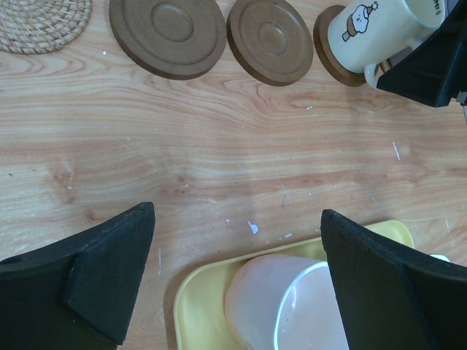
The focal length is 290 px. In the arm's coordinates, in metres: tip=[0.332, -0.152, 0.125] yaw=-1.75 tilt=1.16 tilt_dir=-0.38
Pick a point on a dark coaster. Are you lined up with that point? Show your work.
Dark coaster: pixel (174, 38)
Going straight down, the gripper lands at: (182, 226)
Error right in the image: about -0.025 m
Error up in the image: about 0.172 m
Image right, in the arm's axes = (cos(yaw), sin(yaw)) = (cos(-1.75), sin(-1.75)) = (-0.178, -0.984)
Image up, in the arm's axes = (-sin(yaw), cos(yaw)) = (0.984, -0.178)
Move = error right * image right + error up * image up = -0.025 * (-0.178, -0.984) + 0.172 * (0.984, -0.178) = (0.174, -0.006) m
Target = tip + move = (0.332, -0.152) + (0.174, -0.006) = (0.506, -0.158) m
Distance to move = sqrt(0.174^2 + (-0.006)^2) = 0.174 m
Lined up (within 0.02 m)? 0.174 >= 0.02, so no
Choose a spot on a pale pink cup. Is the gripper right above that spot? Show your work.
Pale pink cup: pixel (281, 302)
Going straight down, the gripper lands at: (182, 226)
Error right in the image: about 0.044 m
Error up in the image: about -0.051 m
Image right, in the arm's axes = (cos(yaw), sin(yaw)) = (cos(-1.75), sin(-1.75)) = (-0.178, -0.984)
Image up, in the arm's axes = (-sin(yaw), cos(yaw)) = (0.984, -0.178)
Move = error right * image right + error up * image up = 0.044 * (-0.178, -0.984) + (-0.051) * (0.984, -0.178) = (-0.058, -0.034) m
Target = tip + move = (0.332, -0.152) + (-0.058, -0.034) = (0.274, -0.186) m
Distance to move = sqrt((-0.058)^2 + (-0.034)^2) = 0.067 m
Lined up (within 0.02 m)? 0.067 >= 0.02, so no
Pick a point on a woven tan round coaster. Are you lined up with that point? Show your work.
Woven tan round coaster: pixel (34, 25)
Going straight down, the gripper lands at: (182, 226)
Error right in the image: about -0.132 m
Error up in the image: about 0.146 m
Image right, in the arm's axes = (cos(yaw), sin(yaw)) = (cos(-1.75), sin(-1.75)) = (-0.178, -0.984)
Image up, in the arm's axes = (-sin(yaw), cos(yaw)) = (0.984, -0.178)
Move = error right * image right + error up * image up = -0.132 * (-0.178, -0.984) + 0.146 * (0.984, -0.178) = (0.167, 0.104) m
Target = tip + move = (0.332, -0.152) + (0.167, 0.104) = (0.499, -0.048) m
Distance to move = sqrt(0.167^2 + 0.104^2) = 0.197 m
Lined up (within 0.02 m)? 0.197 >= 0.02, so no
